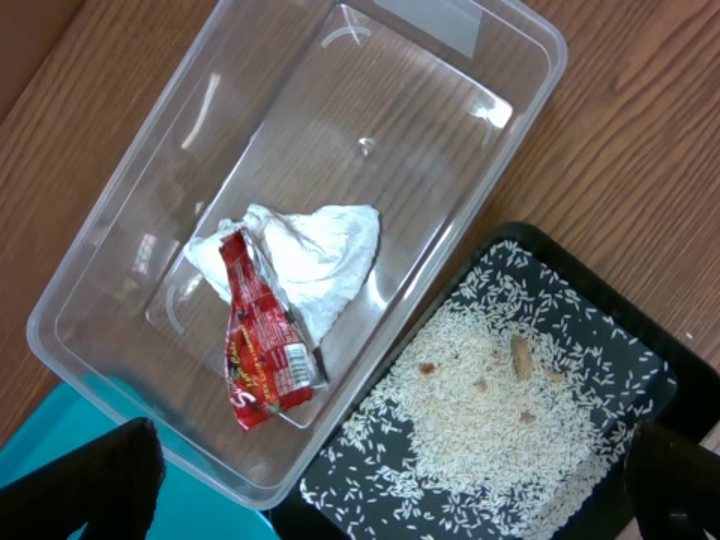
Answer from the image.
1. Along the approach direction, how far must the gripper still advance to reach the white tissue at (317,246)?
25.0 centimeters along the approach axis.
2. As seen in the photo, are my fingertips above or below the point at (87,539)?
The fingertips appear above the point at (87,539) in the photo.
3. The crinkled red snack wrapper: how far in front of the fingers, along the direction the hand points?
21.0 centimeters forward.
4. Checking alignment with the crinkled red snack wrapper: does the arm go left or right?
Hmm, left.
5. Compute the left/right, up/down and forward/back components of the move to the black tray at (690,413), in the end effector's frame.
You'd move 19.8 centimeters right, 15.1 centimeters down and 18.3 centimeters forward.
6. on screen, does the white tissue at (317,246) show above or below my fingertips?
The white tissue at (317,246) appears above the fingertips in the image.
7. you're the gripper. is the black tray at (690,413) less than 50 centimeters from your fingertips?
yep
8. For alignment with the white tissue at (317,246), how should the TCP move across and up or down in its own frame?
You'd move 5.5 centimeters left and 5.9 centimeters down.
